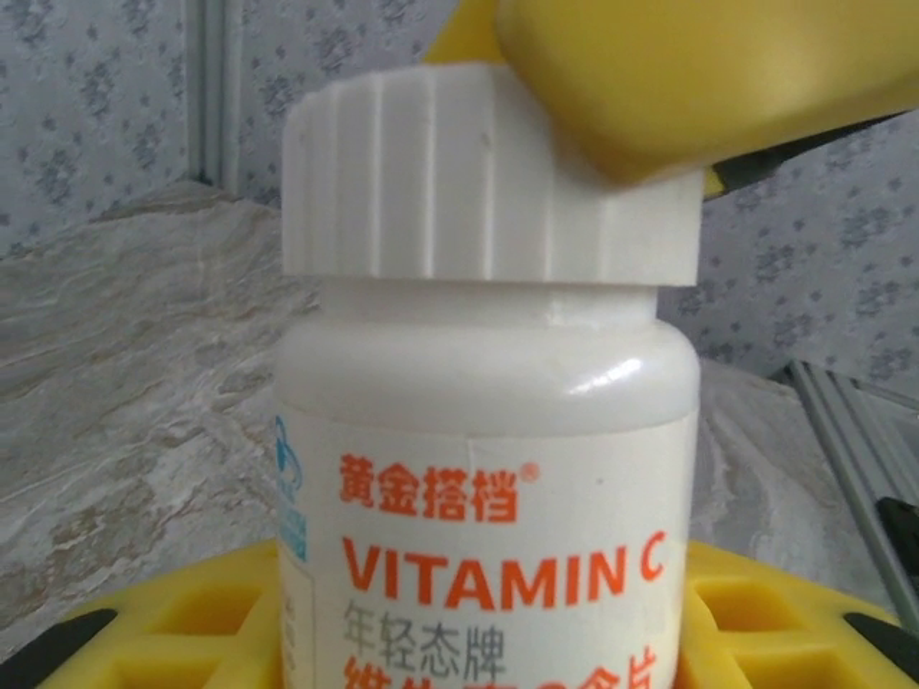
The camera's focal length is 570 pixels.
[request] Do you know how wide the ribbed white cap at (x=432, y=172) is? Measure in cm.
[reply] about 1.6 cm
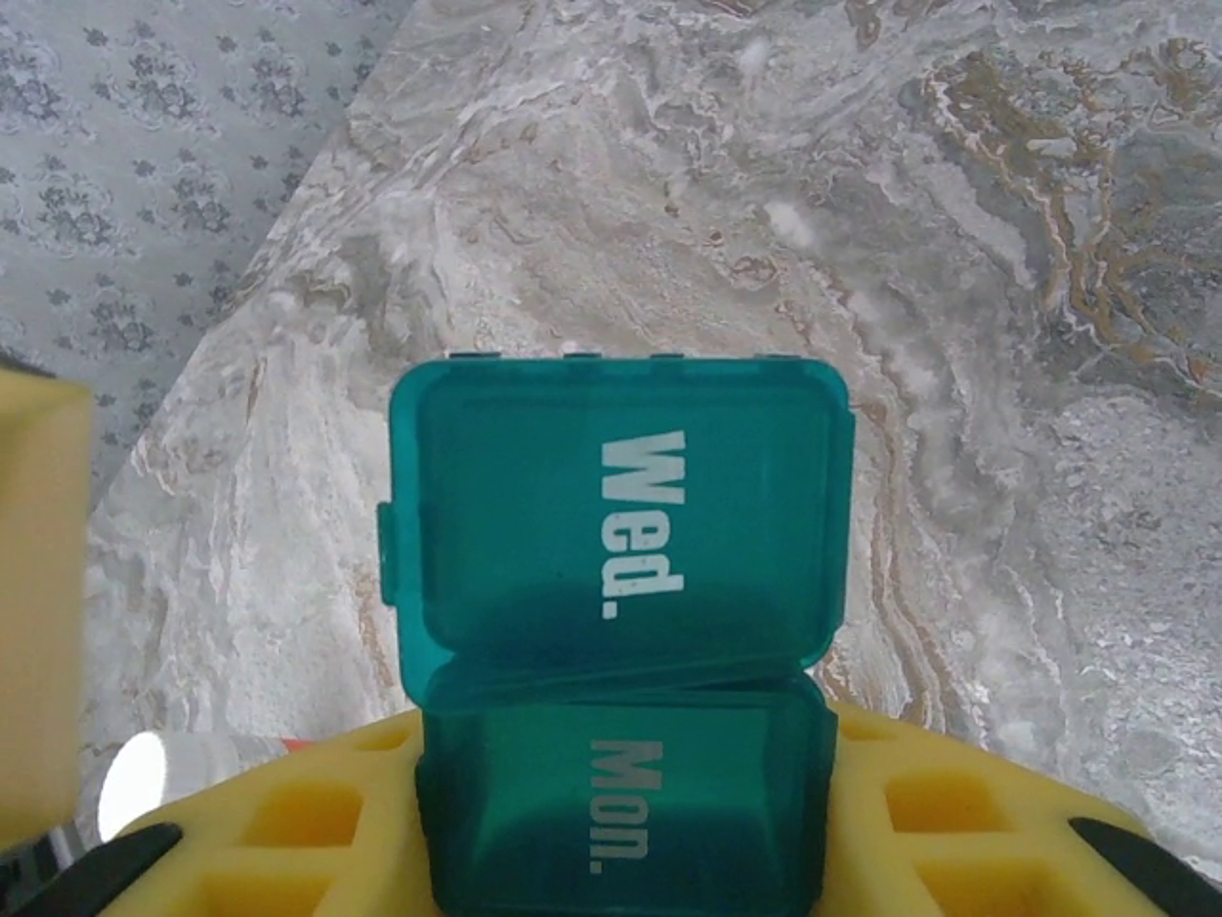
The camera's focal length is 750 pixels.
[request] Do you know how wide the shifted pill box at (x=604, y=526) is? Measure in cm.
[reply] about 3.1 cm
